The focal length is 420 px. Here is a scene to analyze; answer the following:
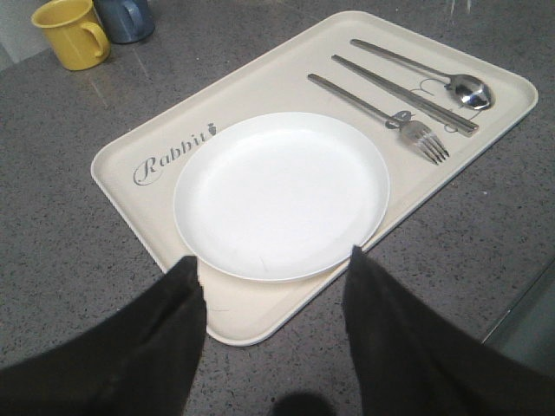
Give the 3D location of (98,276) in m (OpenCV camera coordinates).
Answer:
(-0.148, 0.072, 0.352)

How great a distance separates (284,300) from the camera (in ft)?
1.031

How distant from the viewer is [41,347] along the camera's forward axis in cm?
31.8

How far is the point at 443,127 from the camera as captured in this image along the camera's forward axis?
40.4cm

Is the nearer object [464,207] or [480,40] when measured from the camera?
[464,207]

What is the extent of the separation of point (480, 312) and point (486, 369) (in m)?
0.254

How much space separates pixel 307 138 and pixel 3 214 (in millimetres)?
302

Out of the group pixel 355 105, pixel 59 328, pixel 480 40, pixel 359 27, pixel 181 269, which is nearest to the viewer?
pixel 181 269

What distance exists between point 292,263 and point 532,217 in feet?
0.622

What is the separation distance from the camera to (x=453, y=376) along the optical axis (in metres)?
0.067

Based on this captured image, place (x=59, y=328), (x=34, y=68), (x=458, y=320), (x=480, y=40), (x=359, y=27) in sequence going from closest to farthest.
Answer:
(x=458, y=320)
(x=59, y=328)
(x=480, y=40)
(x=359, y=27)
(x=34, y=68)

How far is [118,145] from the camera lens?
0.440 m

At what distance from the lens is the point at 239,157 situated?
1.349ft

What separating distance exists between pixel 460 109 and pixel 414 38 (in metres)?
0.123

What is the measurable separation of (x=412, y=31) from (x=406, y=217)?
257mm

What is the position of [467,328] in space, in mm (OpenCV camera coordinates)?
(127, 93, 287)

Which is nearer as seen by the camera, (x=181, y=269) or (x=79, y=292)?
(x=181, y=269)

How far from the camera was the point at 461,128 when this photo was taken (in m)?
0.399

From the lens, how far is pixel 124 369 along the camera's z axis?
67 millimetres

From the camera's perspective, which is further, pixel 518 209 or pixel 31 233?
pixel 31 233

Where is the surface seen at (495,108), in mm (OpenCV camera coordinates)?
(209, -77, 411)

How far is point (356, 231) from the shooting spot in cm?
33.9

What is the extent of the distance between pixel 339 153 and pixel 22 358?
11.86 inches
